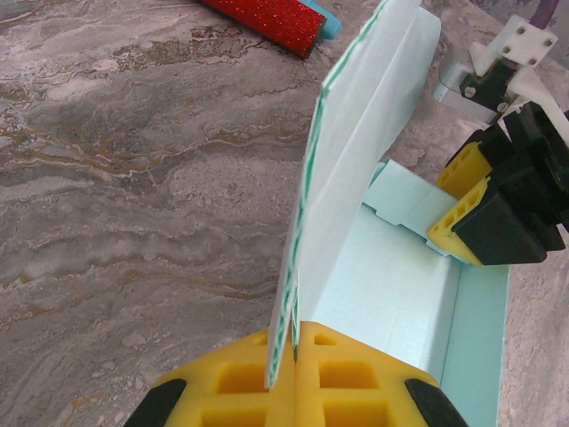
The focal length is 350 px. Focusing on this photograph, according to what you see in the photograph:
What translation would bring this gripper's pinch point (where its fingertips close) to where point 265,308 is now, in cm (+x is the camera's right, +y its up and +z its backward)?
(-1.5, -2.1, -11.6)

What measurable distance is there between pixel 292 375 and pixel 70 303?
0.162m

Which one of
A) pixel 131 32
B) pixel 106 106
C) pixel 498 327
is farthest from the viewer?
pixel 131 32

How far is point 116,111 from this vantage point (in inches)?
9.46

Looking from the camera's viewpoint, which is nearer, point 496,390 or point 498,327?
point 496,390

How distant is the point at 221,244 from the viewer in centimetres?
21.9

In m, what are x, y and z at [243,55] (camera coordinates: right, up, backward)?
(-0.040, 0.140, -0.307)

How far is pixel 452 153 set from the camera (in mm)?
334

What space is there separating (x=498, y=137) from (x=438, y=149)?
9.8 cm

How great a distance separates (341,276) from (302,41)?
210 millimetres

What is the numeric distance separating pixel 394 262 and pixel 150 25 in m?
0.274

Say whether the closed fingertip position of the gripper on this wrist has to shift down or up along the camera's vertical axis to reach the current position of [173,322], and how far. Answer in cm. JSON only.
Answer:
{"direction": "down", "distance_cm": 2.4}

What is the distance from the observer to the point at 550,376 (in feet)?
0.815

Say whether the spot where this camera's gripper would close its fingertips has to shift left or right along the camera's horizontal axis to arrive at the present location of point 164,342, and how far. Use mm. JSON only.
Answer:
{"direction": "left", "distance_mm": 67}

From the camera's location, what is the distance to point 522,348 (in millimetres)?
252

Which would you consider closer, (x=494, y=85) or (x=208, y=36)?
(x=494, y=85)

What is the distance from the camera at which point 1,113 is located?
0.703ft

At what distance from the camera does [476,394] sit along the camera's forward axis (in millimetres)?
188

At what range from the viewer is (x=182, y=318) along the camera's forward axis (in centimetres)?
19.2

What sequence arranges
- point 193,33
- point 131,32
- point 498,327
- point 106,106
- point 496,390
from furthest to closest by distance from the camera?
point 193,33, point 131,32, point 106,106, point 498,327, point 496,390

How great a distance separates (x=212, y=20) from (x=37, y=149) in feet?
0.634

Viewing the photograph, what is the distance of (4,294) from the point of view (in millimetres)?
171

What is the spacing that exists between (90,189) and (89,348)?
9.3 centimetres

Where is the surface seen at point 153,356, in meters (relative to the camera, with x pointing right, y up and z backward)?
(-0.070, -0.074, -0.179)

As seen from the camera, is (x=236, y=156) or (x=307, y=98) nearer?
(x=236, y=156)

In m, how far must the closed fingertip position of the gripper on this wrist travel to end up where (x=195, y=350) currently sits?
0.114

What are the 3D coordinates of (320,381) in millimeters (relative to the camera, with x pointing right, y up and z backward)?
(6, -34, -70)
